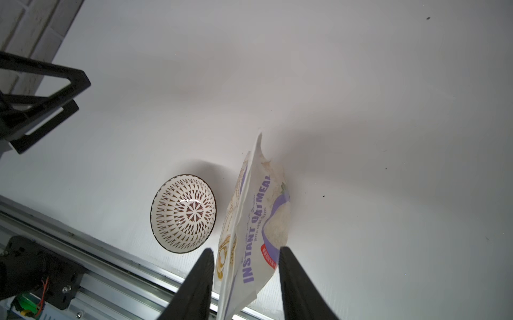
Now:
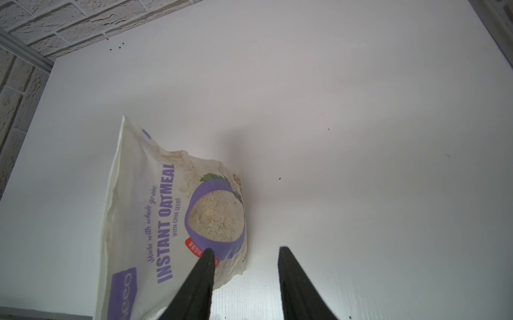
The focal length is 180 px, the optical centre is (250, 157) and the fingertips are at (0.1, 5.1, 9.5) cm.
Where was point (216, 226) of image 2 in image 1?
[277, 234]
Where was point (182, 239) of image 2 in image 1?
[259, 245]
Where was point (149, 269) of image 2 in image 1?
[239, 270]
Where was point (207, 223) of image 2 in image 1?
[273, 230]
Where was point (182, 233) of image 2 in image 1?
[259, 238]
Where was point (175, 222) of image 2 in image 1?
[257, 228]
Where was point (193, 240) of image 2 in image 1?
[265, 247]
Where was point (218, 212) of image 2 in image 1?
[283, 222]
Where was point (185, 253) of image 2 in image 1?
[260, 257]
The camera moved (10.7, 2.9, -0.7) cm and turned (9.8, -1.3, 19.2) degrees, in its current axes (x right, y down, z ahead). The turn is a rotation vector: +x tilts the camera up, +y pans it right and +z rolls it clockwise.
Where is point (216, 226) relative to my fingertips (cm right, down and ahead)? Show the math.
In image 1: (277, 234)
Lens distortion: small
Without the rotation = (277, 234) rotated by (-9.8, 1.3, -19.2) degrees = (315, 258)
Disparity in x = 315 − 216 = 99 px
Pixels from centre = 315 − 250 = 65 px
Depth = (focal length × move right − pixels from centre × move ahead) ÷ disparity = (180 × 10.7 − 65 × (-0.7)) ÷ 99 = (1926 − (-45.5)) ÷ 99 = 1971.5 ÷ 99 = 19.9 cm
Right of the camera ≈ -3.7 cm
Down from the camera ≈ 7.1 cm
From the fingertips = (right, down, depth) − fingertips = (-3.7, 7.1, 19.9) − (0.1, 5.1, 9.5) = (-3.8, 2.0, 10.4) cm
Would the fingertips close on that exact spot? no
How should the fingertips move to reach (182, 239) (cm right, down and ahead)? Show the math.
In image 1: (259, 245)
Lens distortion: small
Without the rotation = (259, 245) rotated by (-9.8, 1.3, -19.2) degrees = (301, 277)
Disparity in x = 301 − 182 = 119 px
Pixels from centre = 301 − 250 = 51 px
Depth = (focal length × move right − pixels from centre × move ahead) ÷ disparity = (180 × 10.7 − 51 × (-0.7)) ÷ 119 = (1926 − (-35.7)) ÷ 119 = 1961.7 ÷ 119 = 16.5 cm
Right of the camera ≈ -6.2 cm
Down from the camera ≈ 7.1 cm
From the fingertips = (right, down, depth) − fingertips = (-6.2, 7.1, 16.5) − (0.1, 5.1, 9.5) = (-6.3, 2.0, 7.0) cm
Would the fingertips close on that exact spot? no
